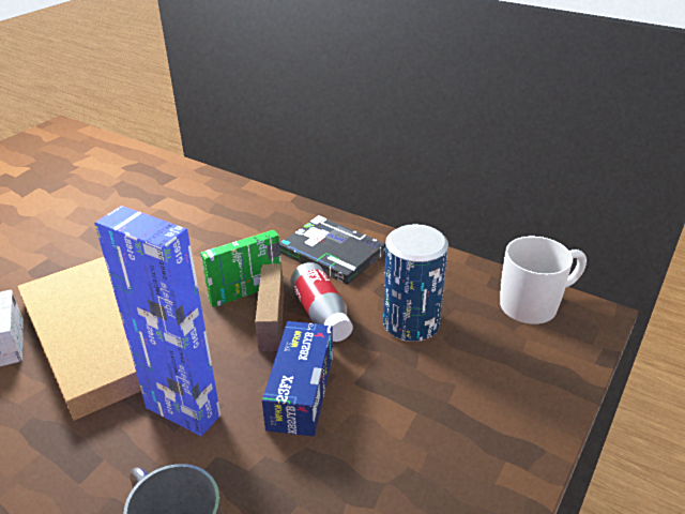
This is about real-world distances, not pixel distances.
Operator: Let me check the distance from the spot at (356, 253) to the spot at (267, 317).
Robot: 0.190 metres
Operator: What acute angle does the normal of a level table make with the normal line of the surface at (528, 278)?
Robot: 90°
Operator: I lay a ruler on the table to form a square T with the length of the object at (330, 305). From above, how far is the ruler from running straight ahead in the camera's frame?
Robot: 67°
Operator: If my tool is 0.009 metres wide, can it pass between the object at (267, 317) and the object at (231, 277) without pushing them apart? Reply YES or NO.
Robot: NO
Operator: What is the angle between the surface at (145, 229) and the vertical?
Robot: 90°
